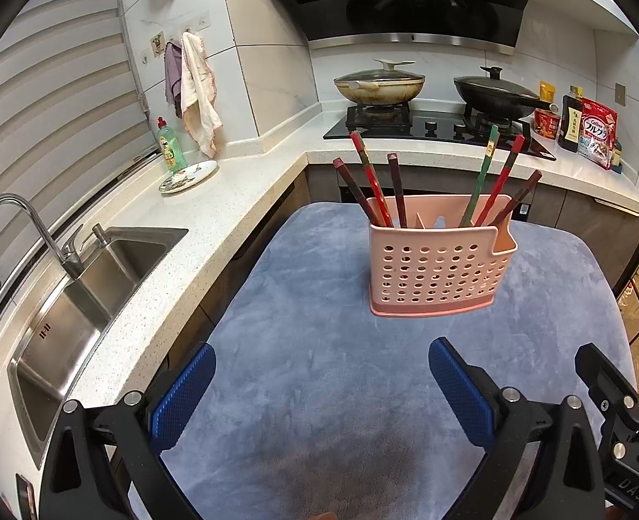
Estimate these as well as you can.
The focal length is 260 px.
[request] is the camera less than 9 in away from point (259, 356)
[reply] No
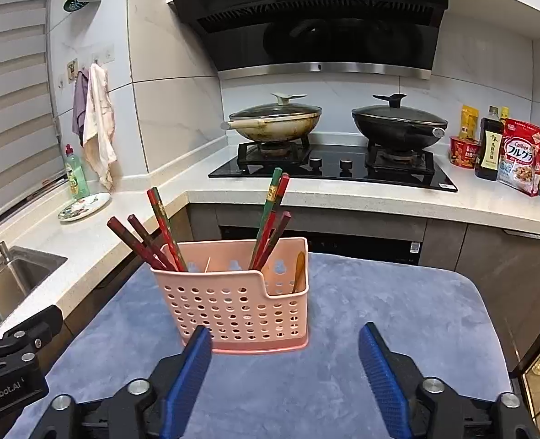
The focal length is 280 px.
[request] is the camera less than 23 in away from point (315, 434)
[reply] Yes
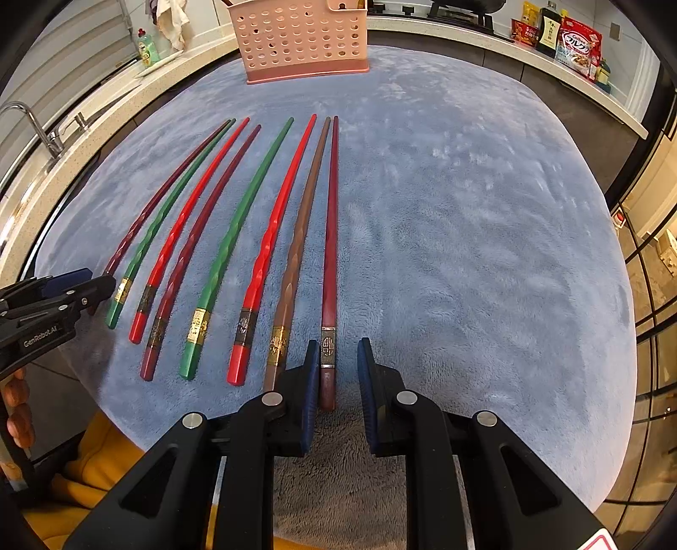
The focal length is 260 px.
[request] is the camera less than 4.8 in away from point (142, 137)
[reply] No
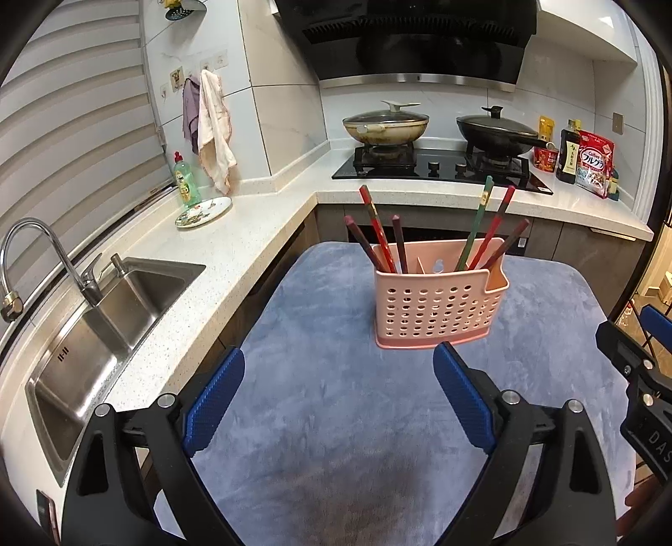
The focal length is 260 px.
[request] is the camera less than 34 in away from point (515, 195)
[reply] Yes
